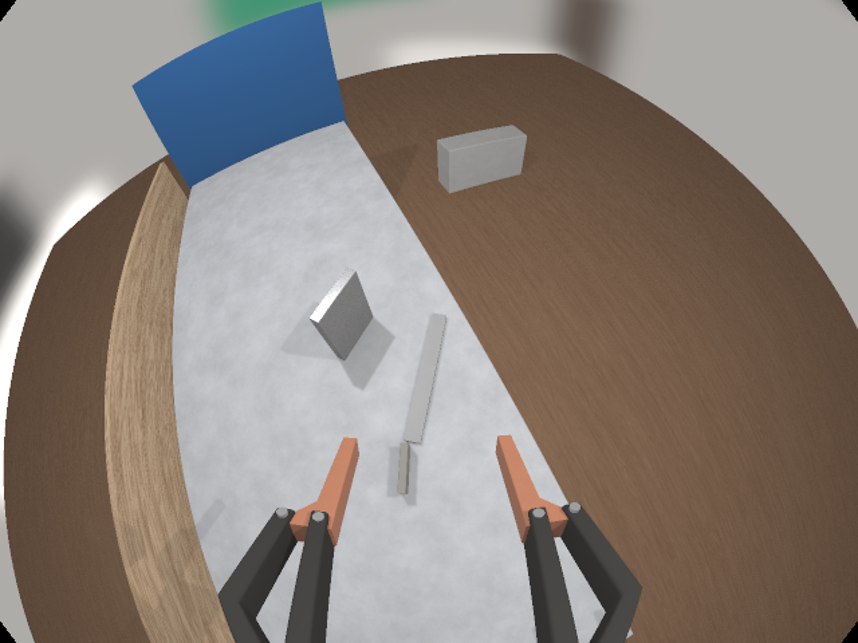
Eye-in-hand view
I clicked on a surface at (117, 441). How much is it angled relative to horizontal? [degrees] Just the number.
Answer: 88
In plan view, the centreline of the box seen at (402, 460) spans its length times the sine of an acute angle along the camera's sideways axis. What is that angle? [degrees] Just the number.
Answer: 7
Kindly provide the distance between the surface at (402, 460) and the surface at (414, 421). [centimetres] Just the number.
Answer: 7.7
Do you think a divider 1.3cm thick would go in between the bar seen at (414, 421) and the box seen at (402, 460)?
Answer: no
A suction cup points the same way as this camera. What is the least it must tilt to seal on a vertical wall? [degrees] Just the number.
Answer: 61
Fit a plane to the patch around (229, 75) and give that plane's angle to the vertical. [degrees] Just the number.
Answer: 0
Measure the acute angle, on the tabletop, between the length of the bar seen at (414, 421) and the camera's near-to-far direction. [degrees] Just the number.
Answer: 16
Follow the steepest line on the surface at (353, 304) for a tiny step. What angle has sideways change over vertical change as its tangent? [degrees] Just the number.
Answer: 0
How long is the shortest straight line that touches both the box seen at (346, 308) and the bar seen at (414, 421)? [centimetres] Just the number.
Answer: 11.5
